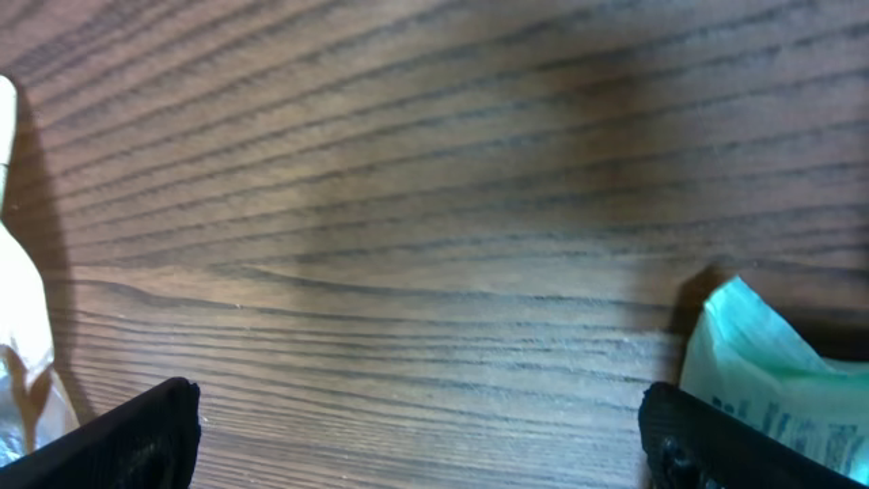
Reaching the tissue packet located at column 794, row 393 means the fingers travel 7 centimetres to the right, 1 centimetre up and 1 centimetre back.
